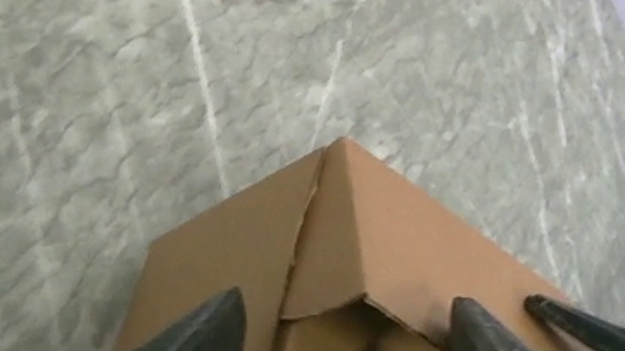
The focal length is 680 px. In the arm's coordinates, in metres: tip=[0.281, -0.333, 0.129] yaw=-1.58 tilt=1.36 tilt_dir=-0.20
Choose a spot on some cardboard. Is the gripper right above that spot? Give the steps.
Cardboard: at (347, 263)
Spot straight below the gripper: (343, 309)
Offset right in the image ≈ -0.002 m
Offset up in the image ≈ 0.009 m
Image right, in the arm's axes = (cos(yaw), sin(yaw)) = (cos(-1.58), sin(-1.58)) = (-0.009, -1.000)
Image up, in the arm's axes = (-sin(yaw), cos(yaw)) = (1.000, -0.009)
Move = offset right × image right + offset up × image up = -0.002 × (-0.009, -1.000) + 0.009 × (1.000, -0.009) = (0.009, 0.002) m
Goal = tip + move = (0.281, -0.333) + (0.009, 0.002) = (0.290, -0.331) m
Distance to move = √(0.009² + 0.002²) = 0.009 m
Lined up (within 0.02 m)? 0.009 < 0.02, so yes
